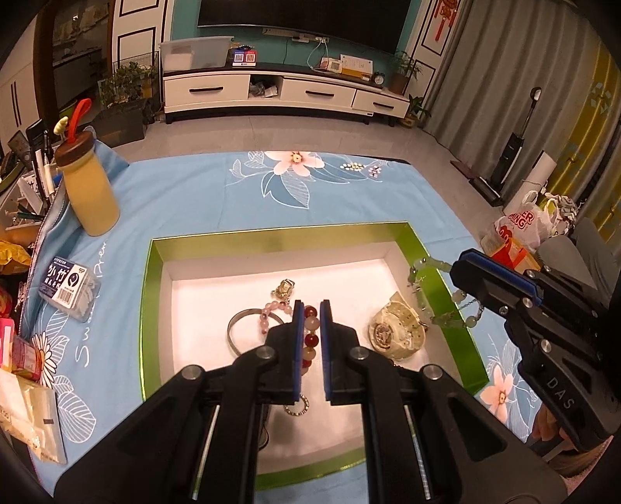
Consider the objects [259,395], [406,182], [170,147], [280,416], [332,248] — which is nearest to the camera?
[259,395]

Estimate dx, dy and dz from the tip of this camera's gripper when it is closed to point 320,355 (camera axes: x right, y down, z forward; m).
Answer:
(0.009, 0.074, 0.089)

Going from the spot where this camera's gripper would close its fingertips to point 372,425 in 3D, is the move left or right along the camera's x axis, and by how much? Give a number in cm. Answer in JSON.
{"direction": "right", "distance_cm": 1.7}

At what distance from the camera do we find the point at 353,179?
0.432m

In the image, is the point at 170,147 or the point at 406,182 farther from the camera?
the point at 170,147

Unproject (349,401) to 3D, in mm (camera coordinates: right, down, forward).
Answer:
(13, 51, 66)

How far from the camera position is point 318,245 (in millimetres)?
249

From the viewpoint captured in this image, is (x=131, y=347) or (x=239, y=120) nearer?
(x=131, y=347)

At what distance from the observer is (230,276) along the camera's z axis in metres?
0.250

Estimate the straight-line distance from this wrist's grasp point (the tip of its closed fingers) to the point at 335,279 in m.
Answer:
0.152

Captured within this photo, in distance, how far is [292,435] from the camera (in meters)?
0.162

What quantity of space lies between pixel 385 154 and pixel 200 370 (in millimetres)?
1780

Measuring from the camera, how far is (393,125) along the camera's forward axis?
2083 millimetres

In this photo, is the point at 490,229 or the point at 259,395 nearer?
the point at 259,395

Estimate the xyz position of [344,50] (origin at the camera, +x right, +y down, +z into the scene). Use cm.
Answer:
(28.4, -166.6, 151.0)

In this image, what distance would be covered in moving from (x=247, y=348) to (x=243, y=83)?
1673mm

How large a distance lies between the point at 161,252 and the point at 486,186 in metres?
2.223

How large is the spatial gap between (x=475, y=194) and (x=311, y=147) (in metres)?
1.372

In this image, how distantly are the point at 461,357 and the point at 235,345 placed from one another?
8.89 inches

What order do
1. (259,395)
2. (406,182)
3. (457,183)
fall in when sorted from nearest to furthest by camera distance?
(259,395) → (406,182) → (457,183)

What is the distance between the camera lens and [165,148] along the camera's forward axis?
113.9cm

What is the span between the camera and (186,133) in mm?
1277

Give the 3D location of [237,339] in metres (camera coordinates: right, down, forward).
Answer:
(-0.071, 0.091, 0.212)

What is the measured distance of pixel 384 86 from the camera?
1.829 m

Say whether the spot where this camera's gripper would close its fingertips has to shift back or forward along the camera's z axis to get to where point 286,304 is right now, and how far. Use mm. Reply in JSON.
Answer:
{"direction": "forward", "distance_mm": 114}

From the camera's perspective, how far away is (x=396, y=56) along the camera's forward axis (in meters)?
1.598

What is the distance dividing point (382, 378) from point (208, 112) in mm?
1844
